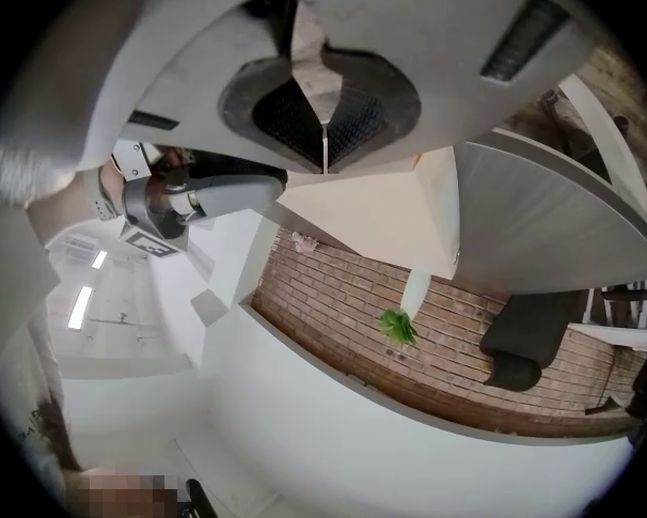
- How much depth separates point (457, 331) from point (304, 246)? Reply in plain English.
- 39.4 cm more distance.
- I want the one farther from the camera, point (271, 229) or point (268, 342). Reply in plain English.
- Point (271, 229).
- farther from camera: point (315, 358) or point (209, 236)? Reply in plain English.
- Point (209, 236) sits farther back.
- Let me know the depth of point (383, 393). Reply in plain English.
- Approximately 72.7 cm.
